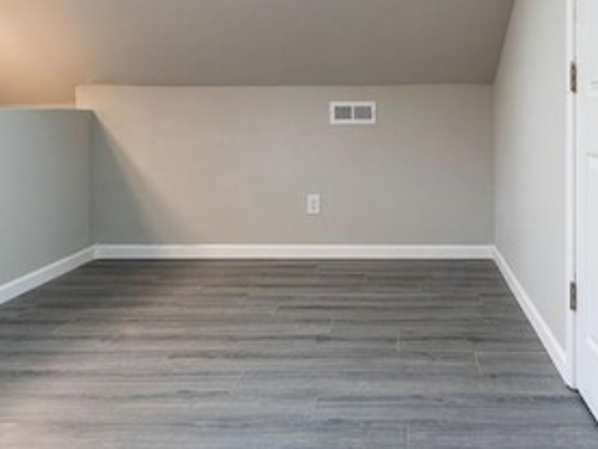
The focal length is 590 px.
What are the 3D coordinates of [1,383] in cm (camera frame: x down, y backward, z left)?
(55, -250, 105)

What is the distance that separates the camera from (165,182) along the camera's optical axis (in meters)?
4.26

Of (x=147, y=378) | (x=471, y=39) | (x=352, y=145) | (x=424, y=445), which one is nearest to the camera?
(x=424, y=445)

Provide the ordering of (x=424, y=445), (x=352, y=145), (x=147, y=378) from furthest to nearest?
1. (x=352, y=145)
2. (x=147, y=378)
3. (x=424, y=445)

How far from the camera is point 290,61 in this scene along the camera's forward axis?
146 inches

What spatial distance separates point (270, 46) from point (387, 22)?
758 millimetres

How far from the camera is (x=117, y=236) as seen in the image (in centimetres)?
437

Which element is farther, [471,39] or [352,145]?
[352,145]

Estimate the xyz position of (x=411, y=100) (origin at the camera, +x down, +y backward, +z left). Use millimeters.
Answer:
(-856, -3894, -777)

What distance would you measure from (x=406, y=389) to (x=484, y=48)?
7.10ft

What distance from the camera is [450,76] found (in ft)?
12.2

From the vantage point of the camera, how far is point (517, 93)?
2.93 meters

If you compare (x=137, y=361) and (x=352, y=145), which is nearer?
(x=137, y=361)

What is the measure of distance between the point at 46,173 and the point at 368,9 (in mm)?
2162

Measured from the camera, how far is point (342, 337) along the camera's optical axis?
8.85 ft

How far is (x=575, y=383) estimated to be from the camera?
2030mm

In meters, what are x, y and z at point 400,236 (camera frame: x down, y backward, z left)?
(0.06, -4.05, -0.72)

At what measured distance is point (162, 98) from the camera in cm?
418

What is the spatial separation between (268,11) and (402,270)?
176cm

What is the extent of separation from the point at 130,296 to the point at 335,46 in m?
1.82

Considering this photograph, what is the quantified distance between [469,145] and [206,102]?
1836mm

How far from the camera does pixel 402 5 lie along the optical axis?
10.1 ft

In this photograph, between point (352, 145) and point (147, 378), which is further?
point (352, 145)
